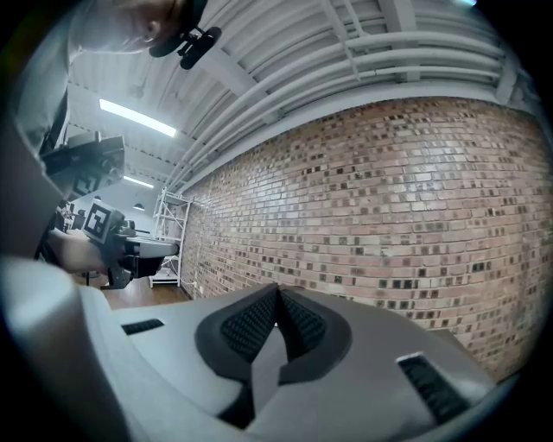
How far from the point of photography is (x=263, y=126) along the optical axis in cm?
158.2

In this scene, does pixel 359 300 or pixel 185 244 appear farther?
pixel 185 244

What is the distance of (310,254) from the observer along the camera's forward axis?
33.65 inches

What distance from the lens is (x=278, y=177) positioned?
1.187m

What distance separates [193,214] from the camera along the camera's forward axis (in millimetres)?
2327

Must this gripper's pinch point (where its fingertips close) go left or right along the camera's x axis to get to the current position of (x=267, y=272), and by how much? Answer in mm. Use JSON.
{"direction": "left", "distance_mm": 72}

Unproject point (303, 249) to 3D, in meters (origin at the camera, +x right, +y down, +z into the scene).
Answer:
(0.186, 0.217, 0.894)

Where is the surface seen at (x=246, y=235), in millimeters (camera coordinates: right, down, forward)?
(-298, 168, 1265)

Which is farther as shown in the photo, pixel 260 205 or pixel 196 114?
pixel 196 114

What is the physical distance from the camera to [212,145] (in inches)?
72.32

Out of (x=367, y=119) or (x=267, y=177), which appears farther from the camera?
(x=267, y=177)

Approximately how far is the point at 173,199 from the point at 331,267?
311.8cm

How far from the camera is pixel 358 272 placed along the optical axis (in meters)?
0.658

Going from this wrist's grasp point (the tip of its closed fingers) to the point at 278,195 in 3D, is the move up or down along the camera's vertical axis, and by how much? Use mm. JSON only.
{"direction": "up", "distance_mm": 252}

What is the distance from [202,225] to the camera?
6.397 ft

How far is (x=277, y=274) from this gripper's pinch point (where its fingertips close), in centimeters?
93.9

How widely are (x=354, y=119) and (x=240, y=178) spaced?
1.360 meters

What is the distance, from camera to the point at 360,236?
0.697 meters

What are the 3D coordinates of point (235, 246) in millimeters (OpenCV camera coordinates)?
(-439, 299, 1333)

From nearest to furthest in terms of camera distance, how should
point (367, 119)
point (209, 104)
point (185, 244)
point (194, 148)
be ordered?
point (367, 119) → point (209, 104) → point (194, 148) → point (185, 244)

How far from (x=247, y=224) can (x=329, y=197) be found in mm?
811

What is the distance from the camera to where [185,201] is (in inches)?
99.15

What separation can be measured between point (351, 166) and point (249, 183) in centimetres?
104.1

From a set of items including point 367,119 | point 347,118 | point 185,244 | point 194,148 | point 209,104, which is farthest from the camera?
point 185,244

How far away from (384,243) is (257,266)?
96.1 cm

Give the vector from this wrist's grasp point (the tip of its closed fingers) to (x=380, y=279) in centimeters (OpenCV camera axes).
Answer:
(57.9, 28.6, 46.9)

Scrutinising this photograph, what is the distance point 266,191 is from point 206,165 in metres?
2.124
